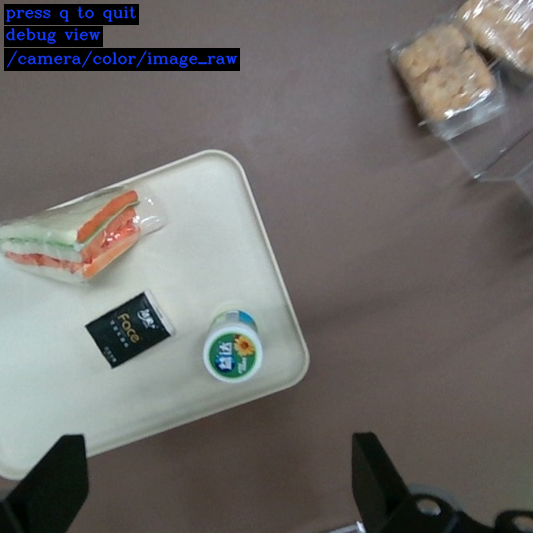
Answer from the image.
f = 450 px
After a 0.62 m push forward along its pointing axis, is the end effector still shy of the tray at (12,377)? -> no
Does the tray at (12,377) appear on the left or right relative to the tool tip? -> left
